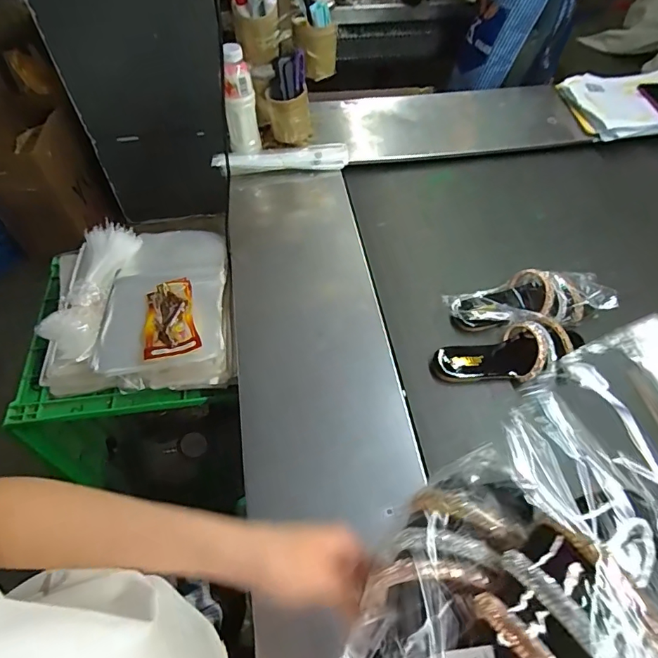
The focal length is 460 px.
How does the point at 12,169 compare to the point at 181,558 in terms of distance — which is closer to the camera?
the point at 181,558

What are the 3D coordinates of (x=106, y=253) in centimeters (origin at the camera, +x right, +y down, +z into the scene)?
(-42.8, -14.5, 88.4)

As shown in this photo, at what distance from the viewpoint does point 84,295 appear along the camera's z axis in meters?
0.794

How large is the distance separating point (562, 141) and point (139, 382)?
3.406ft

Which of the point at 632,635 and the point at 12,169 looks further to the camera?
the point at 12,169

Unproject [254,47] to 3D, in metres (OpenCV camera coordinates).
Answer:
(-0.138, -0.523, 0.854)

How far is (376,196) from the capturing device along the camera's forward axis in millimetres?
951

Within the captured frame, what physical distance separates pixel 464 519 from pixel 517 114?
1.048 m

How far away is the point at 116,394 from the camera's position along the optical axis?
0.780 m

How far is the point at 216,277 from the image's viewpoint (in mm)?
828

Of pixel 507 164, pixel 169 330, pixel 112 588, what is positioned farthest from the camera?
pixel 507 164

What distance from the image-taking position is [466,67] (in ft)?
4.535

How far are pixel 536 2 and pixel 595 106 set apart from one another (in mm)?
387

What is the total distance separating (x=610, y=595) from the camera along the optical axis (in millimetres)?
264

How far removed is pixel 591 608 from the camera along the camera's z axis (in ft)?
0.847

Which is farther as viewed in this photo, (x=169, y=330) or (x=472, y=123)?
(x=472, y=123)

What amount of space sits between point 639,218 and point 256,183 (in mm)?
779

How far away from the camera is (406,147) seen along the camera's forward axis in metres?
1.021

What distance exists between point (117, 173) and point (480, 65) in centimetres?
132.0

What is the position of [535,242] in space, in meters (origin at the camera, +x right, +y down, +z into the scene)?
(0.404, -0.168, 0.899)

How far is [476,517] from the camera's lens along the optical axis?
0.319 meters

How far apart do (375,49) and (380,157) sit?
0.827 m

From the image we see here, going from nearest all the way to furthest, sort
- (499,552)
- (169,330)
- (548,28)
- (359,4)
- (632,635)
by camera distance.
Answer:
1. (632,635)
2. (499,552)
3. (169,330)
4. (548,28)
5. (359,4)
